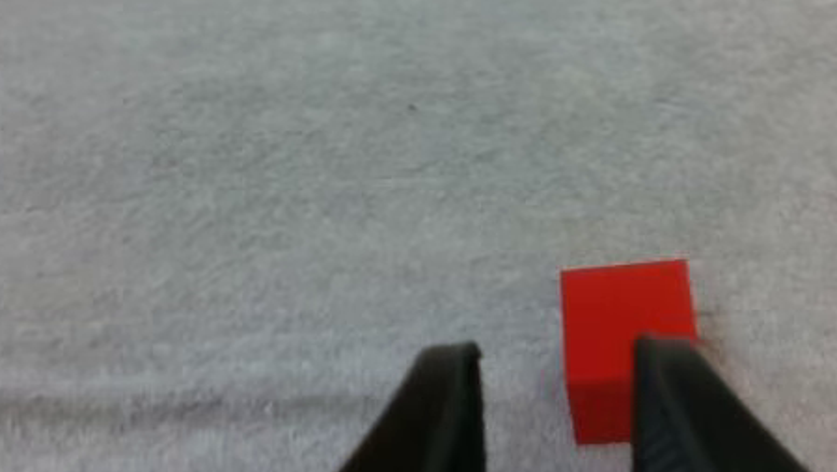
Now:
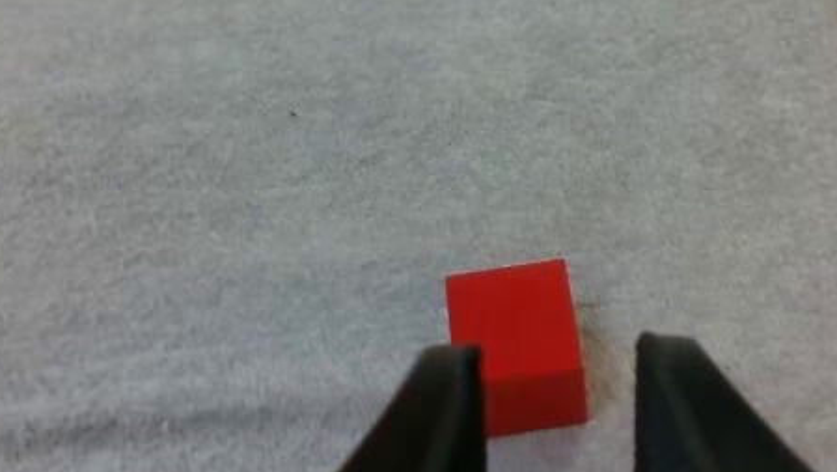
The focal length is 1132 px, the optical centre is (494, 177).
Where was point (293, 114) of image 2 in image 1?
[412, 107]
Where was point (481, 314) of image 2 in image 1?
[594, 315]
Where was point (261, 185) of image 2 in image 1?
[377, 176]
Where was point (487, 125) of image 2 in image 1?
[608, 127]
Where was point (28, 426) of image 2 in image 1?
[135, 400]
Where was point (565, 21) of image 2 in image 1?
[694, 25]
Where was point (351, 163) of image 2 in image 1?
[467, 158]
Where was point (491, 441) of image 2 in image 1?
[598, 447]
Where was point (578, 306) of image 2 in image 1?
[697, 314]
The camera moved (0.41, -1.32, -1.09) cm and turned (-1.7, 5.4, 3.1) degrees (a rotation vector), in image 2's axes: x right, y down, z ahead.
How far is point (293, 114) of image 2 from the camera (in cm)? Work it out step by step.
In image 1: (412, 107)
Lens distortion: small
Without the rotation = (412, 107) rotated by (1.7, -5.4, -3.1) degrees = (299, 80)
Parallax in y = 80 - 114 = -34 px
Pixels from centre = 80 - 177 = -97 px
Depth = (focal length * move down - pixels from centre * move ahead) / parallax = (1132 * (-1.32) - (-97) * (-1.09)) / (-34) = (-1494.24 - 105.73) / (-34) = -1599.97 / (-34) = 47.1 cm
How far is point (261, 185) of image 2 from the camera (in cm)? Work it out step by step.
In image 1: (377, 176)
Lens distortion: small
Without the rotation = (377, 176) rotated by (1.7, -5.4, -3.1) degrees = (267, 151)
Parallax in y = 151 - 185 = -34 px
Pixels from centre = 151 - 177 = -26 px
Depth = (focal length * move down - pixels from centre * move ahead) / parallax = (1132 * (-1.32) - (-26) * (-1.09)) / (-34) = (-1494.24 - 28.34) / (-34) = -1522.58 / (-34) = 44.8 cm
